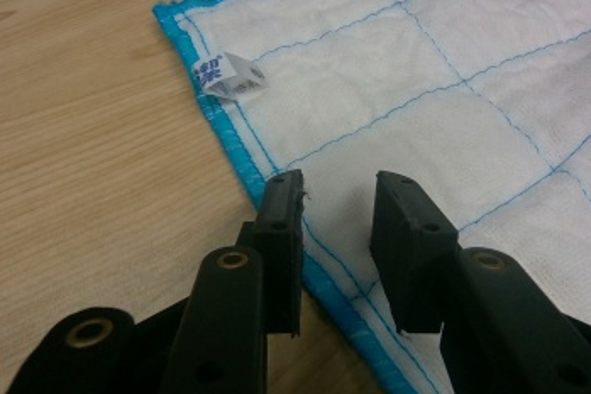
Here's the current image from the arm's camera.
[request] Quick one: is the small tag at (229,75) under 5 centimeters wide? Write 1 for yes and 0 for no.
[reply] 1
